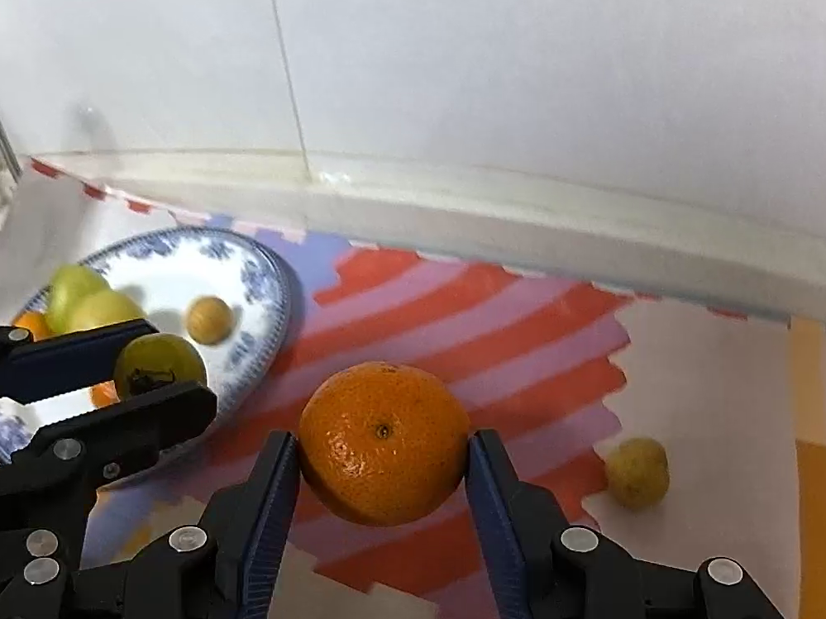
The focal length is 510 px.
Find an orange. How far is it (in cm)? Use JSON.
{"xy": [381, 432], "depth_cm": 10.9}
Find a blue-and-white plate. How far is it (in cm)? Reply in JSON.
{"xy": [165, 269], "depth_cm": 34.5}
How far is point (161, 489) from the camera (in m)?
0.21
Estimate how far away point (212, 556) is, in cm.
7.5
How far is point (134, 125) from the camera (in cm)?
37.3
